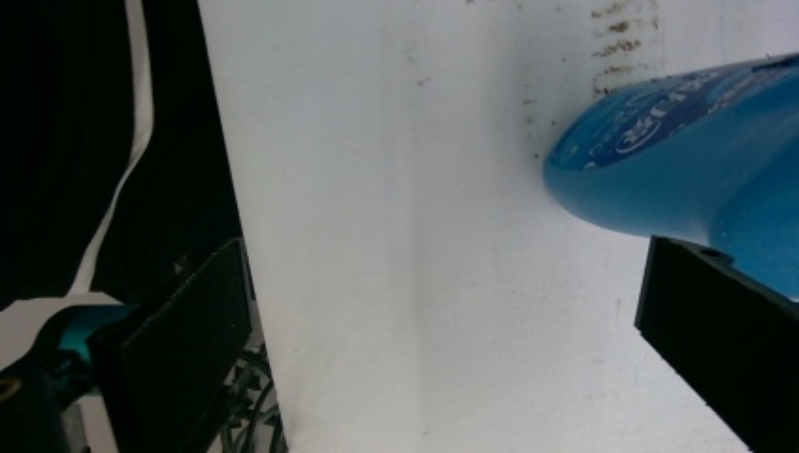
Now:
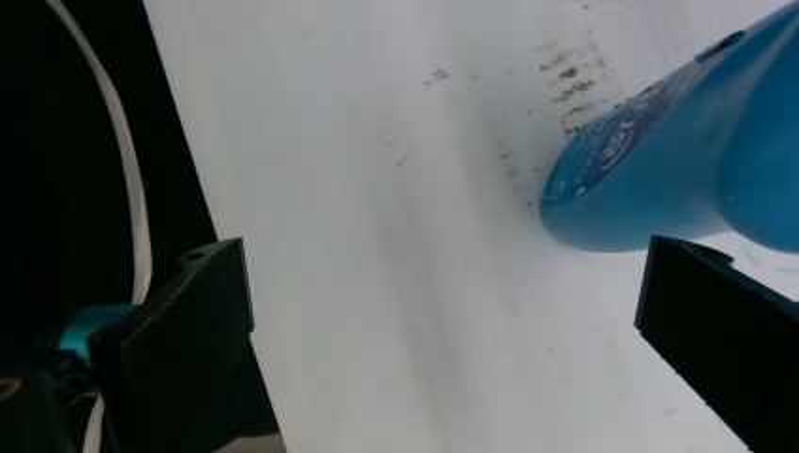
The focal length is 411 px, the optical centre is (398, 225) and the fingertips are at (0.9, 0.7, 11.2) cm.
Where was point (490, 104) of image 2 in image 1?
[528, 42]
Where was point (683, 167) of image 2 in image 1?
[694, 183]
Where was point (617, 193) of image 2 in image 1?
[625, 182]
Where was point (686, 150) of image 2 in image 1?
[704, 168]
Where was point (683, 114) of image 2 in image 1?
[716, 127]
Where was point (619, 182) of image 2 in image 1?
[630, 173]
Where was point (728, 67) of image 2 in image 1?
[779, 94]
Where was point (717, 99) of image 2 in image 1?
[754, 126]
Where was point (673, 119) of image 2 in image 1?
[705, 129]
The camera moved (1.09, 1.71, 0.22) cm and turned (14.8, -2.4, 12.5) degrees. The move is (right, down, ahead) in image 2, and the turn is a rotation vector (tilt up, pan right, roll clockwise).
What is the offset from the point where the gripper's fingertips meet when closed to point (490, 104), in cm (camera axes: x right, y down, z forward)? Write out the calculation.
Same point in image 1: (528, 42)
Lens distortion: small
With the camera's turn undone = (528, 42) rotated by (-14.8, 2.4, -12.5) degrees = (507, 133)
Shift in y = 133 - 104 = 29 px
Pixels from centre = 133 - 225 = -92 px
Depth = (focal length * move down - pixels from centre * move ahead) / shift = (411 * 1.71 - (-92) * 0.22) / 29 = (702.81 - (-20.24)) / 29 = 723.05 / 29 = 24.9 cm
Right of the camera = (x - centre x) * depth / focal length = (490 - 398) * 24.9 / 411 = 5.6 cm
Down from the camera = (y - centre y) * depth / focal length = (104 - 225) * 24.9 / 411 = -7.3 cm
Offset = (right, down, depth) - fingertips = (5.6, -7.3, 24.9) - (0.9, 0.7, 11.2) = (4.7, -8.0, 13.7) cm
If I closed now, would that point be between the fingertips? no
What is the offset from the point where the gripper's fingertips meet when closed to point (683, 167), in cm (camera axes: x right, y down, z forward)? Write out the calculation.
Same point in image 1: (694, 183)
Lens distortion: small
With the camera's turn undone = (694, 183) rotated by (-14.8, 2.4, -12.5) degrees = (712, 223)
Shift in y = 223 - 167 = 56 px
Pixels from centre = 223 - 225 = -2 px
Depth = (focal length * move down - pixels from centre * move ahead) / shift = (411 * 1.71 - (-2) * 0.22) / 56 = (702.81 - (-0.44)) / 56 = 703.25 / 56 = 12.6 cm
Right of the camera = (x - centre x) * depth / focal length = (683 - 398) * 12.6 / 411 = 8.7 cm
Down from the camera = (y - centre y) * depth / focal length = (167 - 225) * 12.6 / 411 = -1.8 cm
Offset = (right, down, depth) - fingertips = (8.7, -1.8, 12.6) - (0.9, 0.7, 11.2) = (7.8, -2.5, 1.4) cm
If I closed now, would that point be between the fingertips? no
